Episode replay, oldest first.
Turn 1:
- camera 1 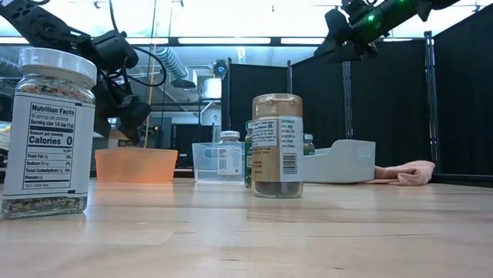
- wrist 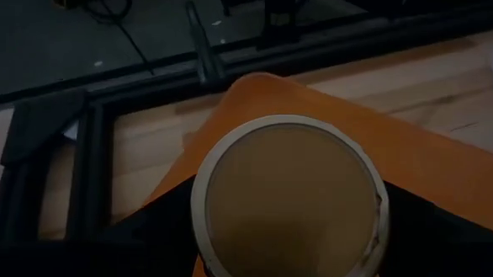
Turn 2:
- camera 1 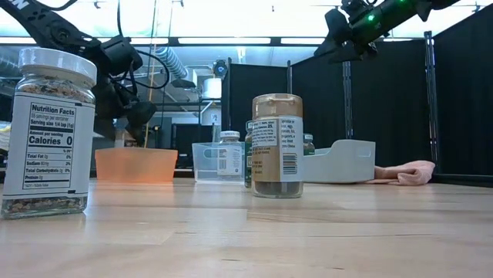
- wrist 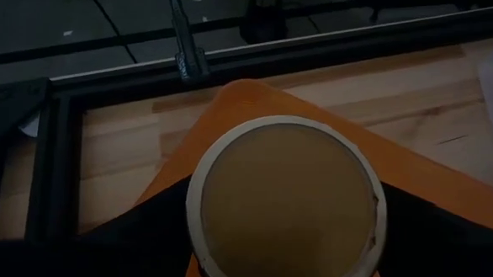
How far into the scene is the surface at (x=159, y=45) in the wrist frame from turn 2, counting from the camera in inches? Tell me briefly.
Looks like 54.8 inches.
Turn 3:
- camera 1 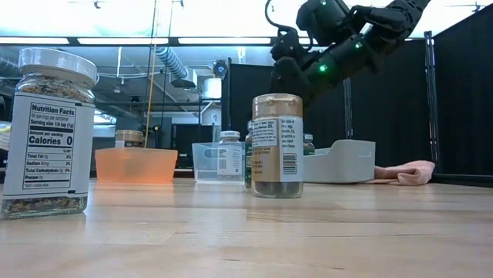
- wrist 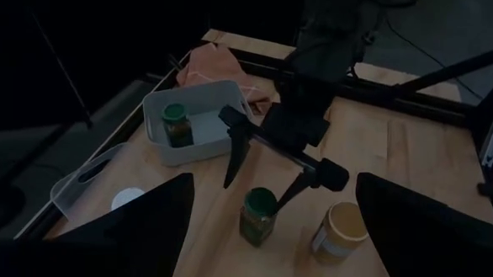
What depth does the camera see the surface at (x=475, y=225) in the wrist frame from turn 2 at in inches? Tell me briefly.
It's roughly 2.5 inches from the lens.
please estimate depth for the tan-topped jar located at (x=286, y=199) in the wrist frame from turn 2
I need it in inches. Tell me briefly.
Somewhere near 3.1 inches.
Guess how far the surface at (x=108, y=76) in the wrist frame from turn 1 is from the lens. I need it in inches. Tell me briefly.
It's about 58.4 inches away.
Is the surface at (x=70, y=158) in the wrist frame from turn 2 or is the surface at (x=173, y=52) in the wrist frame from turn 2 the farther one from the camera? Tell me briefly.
The surface at (x=173, y=52) in the wrist frame from turn 2 is farther.
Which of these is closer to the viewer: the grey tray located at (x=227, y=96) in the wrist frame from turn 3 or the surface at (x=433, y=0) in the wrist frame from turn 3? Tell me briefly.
The grey tray located at (x=227, y=96) in the wrist frame from turn 3, I think.
